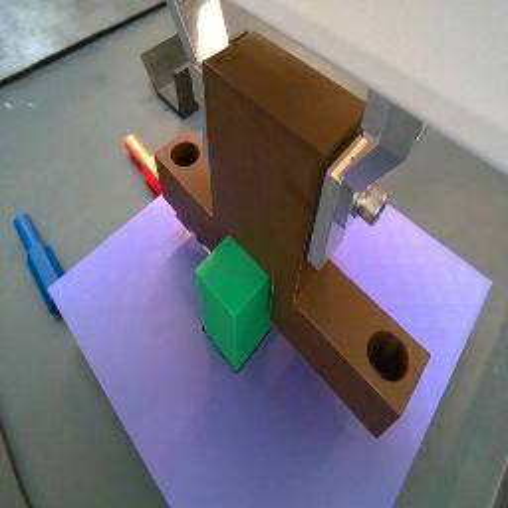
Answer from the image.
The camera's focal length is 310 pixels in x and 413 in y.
<question>Measure the width of the green block @ x=235, y=292 from the image. In centimetres, please. Leave out the unit.</question>
<answer>5.5</answer>
